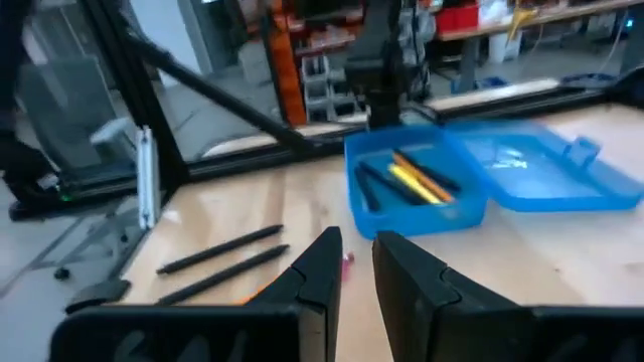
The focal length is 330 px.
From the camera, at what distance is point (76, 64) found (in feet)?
5.526

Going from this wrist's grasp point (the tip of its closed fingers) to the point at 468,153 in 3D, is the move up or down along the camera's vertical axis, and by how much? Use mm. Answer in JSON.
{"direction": "up", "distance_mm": 53}

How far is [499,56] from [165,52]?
4198mm

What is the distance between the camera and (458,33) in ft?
6.231

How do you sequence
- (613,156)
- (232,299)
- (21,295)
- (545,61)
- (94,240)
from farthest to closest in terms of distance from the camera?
(545,61)
(94,240)
(21,295)
(613,156)
(232,299)

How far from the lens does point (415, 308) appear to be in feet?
0.227

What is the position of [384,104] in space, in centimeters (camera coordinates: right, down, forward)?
(9.5, -12.3, 50.9)

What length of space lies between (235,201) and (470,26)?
198.9 cm

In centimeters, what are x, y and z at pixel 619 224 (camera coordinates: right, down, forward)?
(26.7, 3.8, 29.3)

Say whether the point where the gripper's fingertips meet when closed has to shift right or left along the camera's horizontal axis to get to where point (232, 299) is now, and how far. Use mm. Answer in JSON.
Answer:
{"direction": "left", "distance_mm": 95}

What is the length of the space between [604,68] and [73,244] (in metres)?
4.390

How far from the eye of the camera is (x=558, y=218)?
314 millimetres

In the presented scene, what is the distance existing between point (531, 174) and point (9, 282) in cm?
246.2

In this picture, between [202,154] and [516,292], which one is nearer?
[516,292]

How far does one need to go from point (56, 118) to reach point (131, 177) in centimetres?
166.9

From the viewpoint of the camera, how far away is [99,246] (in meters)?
1.888

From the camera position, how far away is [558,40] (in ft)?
13.010

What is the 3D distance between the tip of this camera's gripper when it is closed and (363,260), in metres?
0.214

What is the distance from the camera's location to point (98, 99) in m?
1.743

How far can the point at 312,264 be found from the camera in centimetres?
7.6

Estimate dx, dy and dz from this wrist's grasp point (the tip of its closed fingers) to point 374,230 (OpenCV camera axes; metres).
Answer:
(0.040, 0.029, 0.215)

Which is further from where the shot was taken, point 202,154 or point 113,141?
point 113,141

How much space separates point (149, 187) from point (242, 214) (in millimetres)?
149

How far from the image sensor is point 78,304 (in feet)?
1.066

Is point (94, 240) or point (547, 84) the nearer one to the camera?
point (547, 84)

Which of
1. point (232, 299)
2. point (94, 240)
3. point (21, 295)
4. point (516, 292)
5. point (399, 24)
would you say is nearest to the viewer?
point (516, 292)

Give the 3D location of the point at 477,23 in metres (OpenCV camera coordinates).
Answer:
(0.898, -0.934, 1.900)
